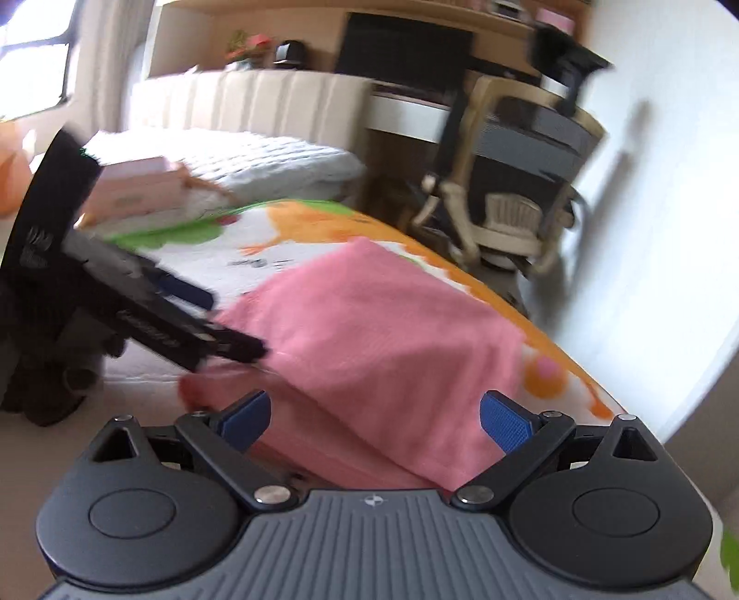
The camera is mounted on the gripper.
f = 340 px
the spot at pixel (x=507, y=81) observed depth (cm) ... 68.9
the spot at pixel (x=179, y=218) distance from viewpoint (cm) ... 46.7
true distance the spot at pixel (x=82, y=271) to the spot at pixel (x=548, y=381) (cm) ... 34.7
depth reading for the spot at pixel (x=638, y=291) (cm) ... 65.6
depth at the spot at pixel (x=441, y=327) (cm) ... 23.4
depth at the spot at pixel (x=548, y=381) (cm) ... 27.7
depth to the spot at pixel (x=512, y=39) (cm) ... 128.3
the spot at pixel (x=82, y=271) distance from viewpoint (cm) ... 12.3
